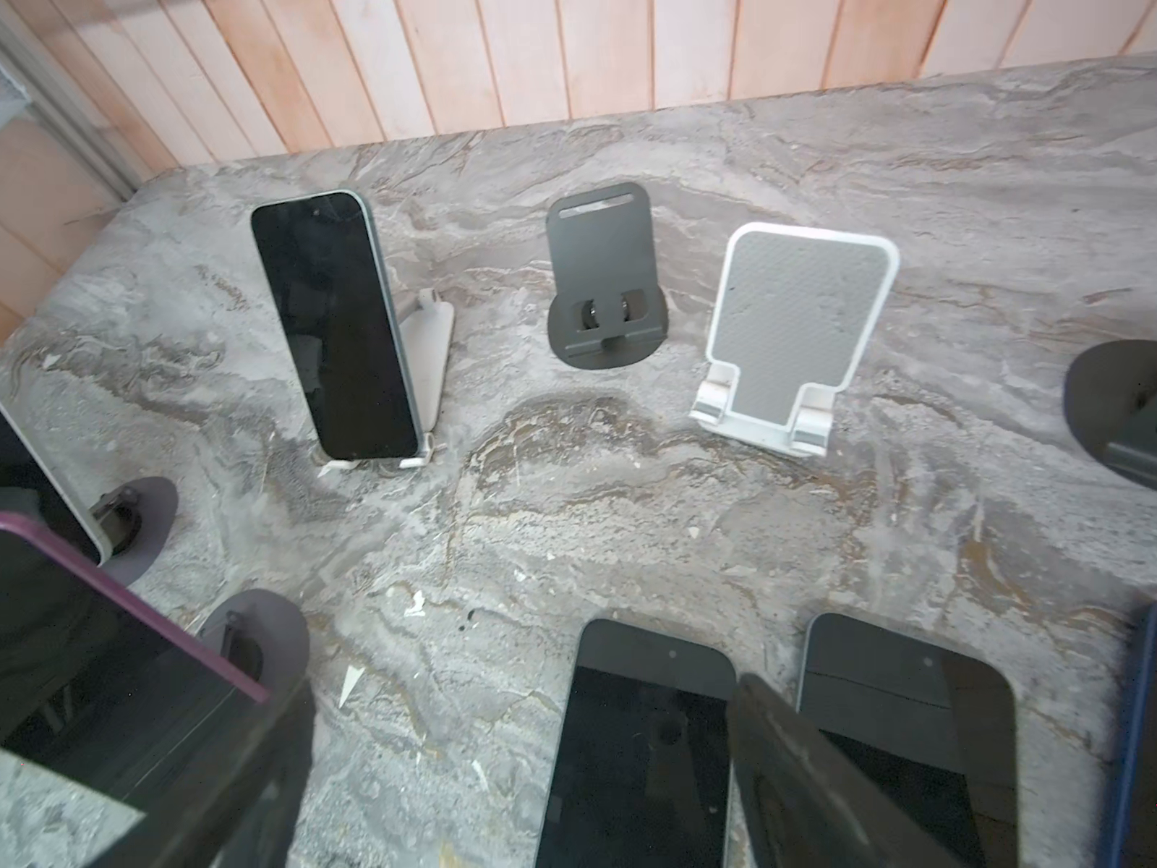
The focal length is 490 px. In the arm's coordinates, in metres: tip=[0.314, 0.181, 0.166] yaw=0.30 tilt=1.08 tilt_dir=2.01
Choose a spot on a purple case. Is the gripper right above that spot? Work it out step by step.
Purple case: pixel (11, 522)
Where the gripper would land: (602, 741)
Offset right in the picture ≈ -0.169 m
Offset up in the picture ≈ 0.055 m
Picture right, in the arm's axes = (cos(yaw), sin(yaw)) = (cos(0.30), sin(0.30)) = (0.955, 0.296)
Picture up, in the arm's axes = (-sin(yaw), cos(yaw)) = (-0.296, 0.955)
Move = offset right × picture right + offset up × picture up = -0.169 × (0.955, 0.296) + 0.055 × (-0.296, 0.955) = (-0.178, 0.003) m
New position = tip + move = (0.314, 0.181) + (-0.178, 0.003) = (0.136, 0.184) m
Length of the move = √((-0.178)² + 0.003²) = 0.178 m
Lined up (within 0.02 m)? 0.178 ≥ 0.02, so no
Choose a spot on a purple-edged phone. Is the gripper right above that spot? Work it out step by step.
Purple-edged phone: pixel (6, 640)
Where the gripper would land: (602, 741)
Offset right in the picture ≈ -0.190 m
Offset up in the picture ≈ 0.027 m
Picture right, in the arm's axes = (cos(yaw), sin(yaw)) = (cos(0.30), sin(0.30)) = (0.955, 0.296)
Picture up, in the arm's axes = (-sin(yaw), cos(yaw)) = (-0.296, 0.955)
Move = offset right × picture right + offset up × picture up = -0.190 × (0.955, 0.296) + 0.027 × (-0.296, 0.955) = (-0.189, -0.030) m
New position = tip + move = (0.314, 0.181) + (-0.189, -0.030) = (0.125, 0.151) m
Length of the move = √((-0.189)² + (-0.030)²) = 0.191 m
Lined up (within 0.02 m)? 0.191 ≥ 0.02, so no
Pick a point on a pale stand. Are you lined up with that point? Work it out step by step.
Pale stand: pixel (425, 317)
Where the gripper would land: (602, 741)
Offset right in the picture ≈ -0.106 m
Offset up in the picture ≈ 0.261 m
Picture right, in the arm's axes = (cos(yaw), sin(yaw)) = (cos(0.30), sin(0.30)) = (0.955, 0.296)
Picture up, in the arm's axes = (-sin(yaw), cos(yaw)) = (-0.296, 0.955)
Move = offset right × picture right + offset up × picture up = -0.106 × (0.955, 0.296) + 0.261 × (-0.296, 0.955) = (-0.178, 0.218) m
New position = tip + move = (0.314, 0.181) + (-0.178, 0.218) = (0.136, 0.399) m
Length of the move = √((-0.178)² + 0.218²) = 0.281 m
Lined up (within 0.02 m)? 0.281 ≥ 0.02, so no
